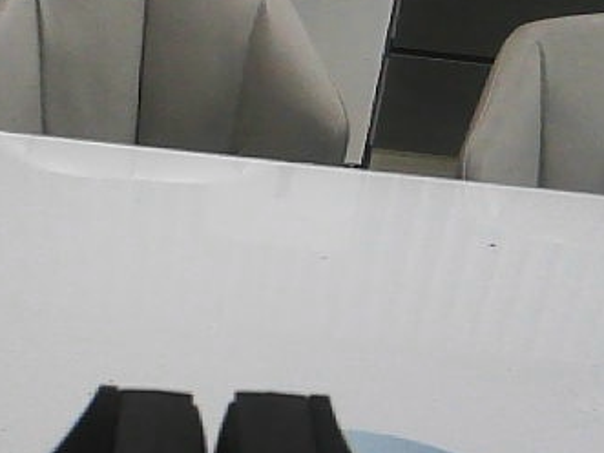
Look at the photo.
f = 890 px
Operator: the depth at the surface at [291, 154]? Roughly is fine. Don't use digits.
Robot: One hundred eleven centimetres
Operator: the depth at the surface at [50, 59]? Roughly is fine. Don't use digits.
Robot: One hundred nine centimetres
Operator: the depth at the surface at [145, 201]? Roughly is fine. Don't use digits.
Robot: Seventy-five centimetres
Operator: the depth at the surface at [156, 101]? Roughly is fine. Don't use digits.
Robot: One hundred sixteen centimetres
